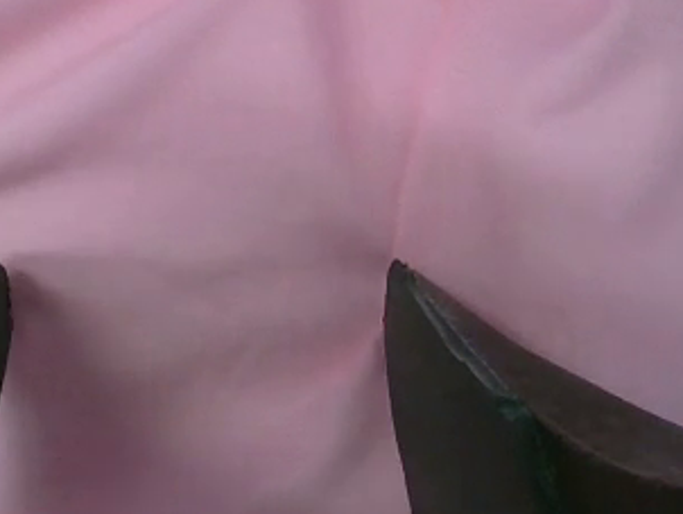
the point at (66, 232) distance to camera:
14.1 cm
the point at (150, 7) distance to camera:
14.4 cm
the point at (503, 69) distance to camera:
14.2 cm
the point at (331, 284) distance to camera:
14.8 cm
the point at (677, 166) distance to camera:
14.1 cm
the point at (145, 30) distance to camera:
14.0 cm
